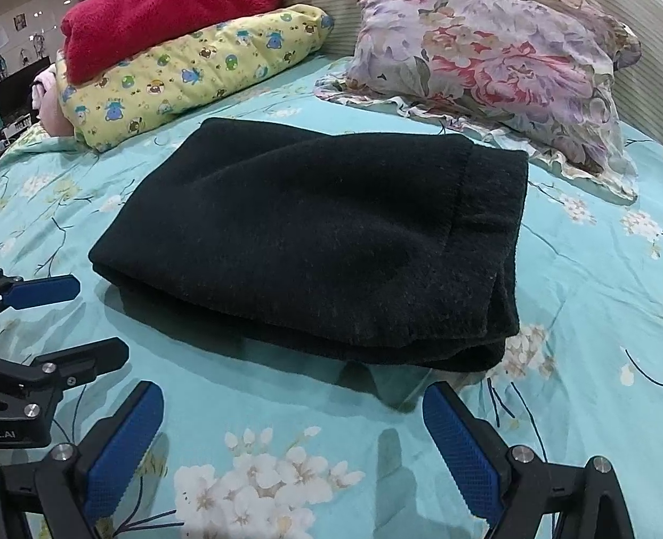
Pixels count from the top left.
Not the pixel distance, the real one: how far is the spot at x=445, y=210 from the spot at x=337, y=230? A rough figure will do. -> 5 cm
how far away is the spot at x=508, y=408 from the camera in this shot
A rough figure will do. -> 13 cm
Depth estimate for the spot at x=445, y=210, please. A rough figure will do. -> 14 cm
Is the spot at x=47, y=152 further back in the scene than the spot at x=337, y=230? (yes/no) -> yes
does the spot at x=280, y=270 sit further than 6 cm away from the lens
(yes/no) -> yes
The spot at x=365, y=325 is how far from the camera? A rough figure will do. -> 13 cm
